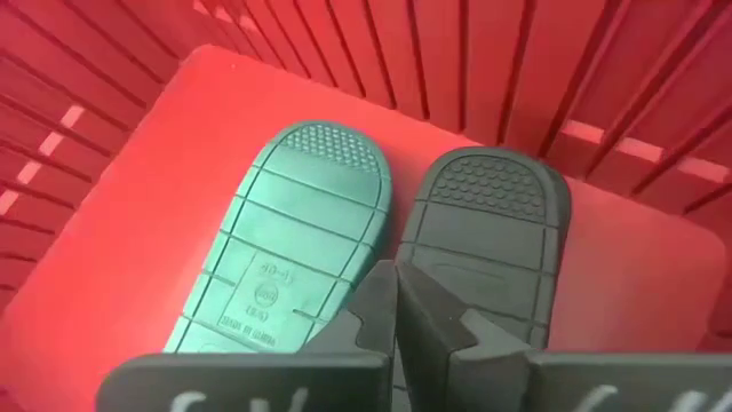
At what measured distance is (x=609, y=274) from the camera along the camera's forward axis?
0.25 meters

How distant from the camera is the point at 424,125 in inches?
12.56

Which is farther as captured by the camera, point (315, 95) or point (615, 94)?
point (315, 95)

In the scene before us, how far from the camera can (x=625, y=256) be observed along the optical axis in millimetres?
251

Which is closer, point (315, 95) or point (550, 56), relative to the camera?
point (550, 56)

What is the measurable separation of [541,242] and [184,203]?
0.31 metres

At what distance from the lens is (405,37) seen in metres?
0.23

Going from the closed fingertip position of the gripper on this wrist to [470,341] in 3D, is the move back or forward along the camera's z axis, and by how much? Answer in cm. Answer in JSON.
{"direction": "back", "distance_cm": 4.9}

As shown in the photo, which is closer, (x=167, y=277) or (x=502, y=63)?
(x=502, y=63)

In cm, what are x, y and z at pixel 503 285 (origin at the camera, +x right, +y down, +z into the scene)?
(6.8, 3.7, 17.9)

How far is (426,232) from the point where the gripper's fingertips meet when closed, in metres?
0.09

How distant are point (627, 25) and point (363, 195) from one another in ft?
0.51

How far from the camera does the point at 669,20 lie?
0.473 feet

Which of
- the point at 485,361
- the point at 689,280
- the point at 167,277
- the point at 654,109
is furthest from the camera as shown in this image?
the point at 167,277

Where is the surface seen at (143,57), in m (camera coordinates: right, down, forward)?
(-0.225, -0.154, 0.375)

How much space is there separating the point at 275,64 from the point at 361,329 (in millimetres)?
364

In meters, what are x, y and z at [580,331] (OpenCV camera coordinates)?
(0.145, 0.082, 0.245)

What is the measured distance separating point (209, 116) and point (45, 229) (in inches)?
7.74

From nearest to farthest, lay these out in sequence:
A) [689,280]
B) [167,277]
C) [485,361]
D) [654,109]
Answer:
[485,361], [654,109], [689,280], [167,277]

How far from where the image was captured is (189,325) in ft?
0.68

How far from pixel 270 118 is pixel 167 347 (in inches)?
9.01

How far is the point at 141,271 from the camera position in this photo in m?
0.34

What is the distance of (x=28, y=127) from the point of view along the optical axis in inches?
12.55

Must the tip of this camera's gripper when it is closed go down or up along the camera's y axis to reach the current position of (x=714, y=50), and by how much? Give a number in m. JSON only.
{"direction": "up", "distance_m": 0.081}

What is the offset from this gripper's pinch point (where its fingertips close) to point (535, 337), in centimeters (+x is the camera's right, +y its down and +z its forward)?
(7.0, 4.1, 6.2)

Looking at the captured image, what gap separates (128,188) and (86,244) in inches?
2.69

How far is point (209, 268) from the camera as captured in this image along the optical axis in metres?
0.22
